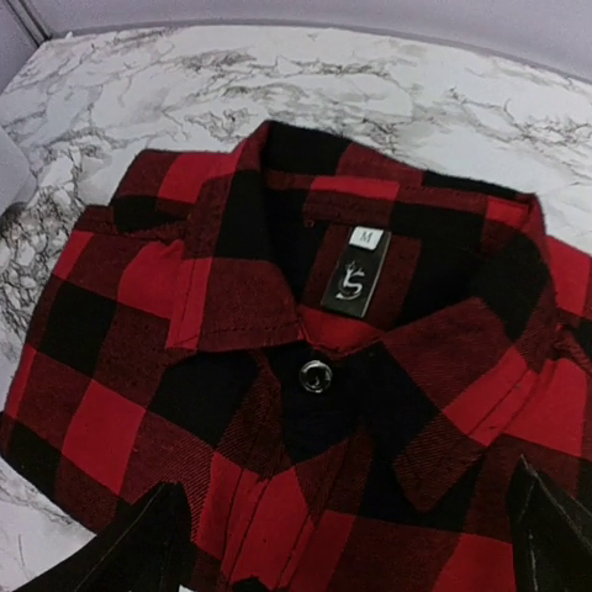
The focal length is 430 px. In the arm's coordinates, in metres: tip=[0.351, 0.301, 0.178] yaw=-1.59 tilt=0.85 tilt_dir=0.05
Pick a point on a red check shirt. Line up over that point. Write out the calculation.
Red check shirt: at (179, 320)
Going straight down, the gripper lands at: (348, 495)
Offset right in the image ≈ -0.065 m
Offset up in the image ≈ 0.063 m
Image right, in the arm's axes = (cos(yaw), sin(yaw)) = (cos(-1.59), sin(-1.59)) = (-0.019, -1.000)
Image up, in the arm's axes = (-sin(yaw), cos(yaw)) = (1.000, -0.019)
Move = offset right × image right + offset up × image up = -0.065 × (-0.019, -1.000) + 0.063 × (1.000, -0.019) = (0.064, 0.064) m
Goal = tip + move = (0.351, 0.301) + (0.064, 0.064) = (0.415, 0.365) m
Length of the move = √(0.064² + 0.064²) = 0.091 m
Lined up before moving (within 0.02 m)? 0.091 ≥ 0.02, so no
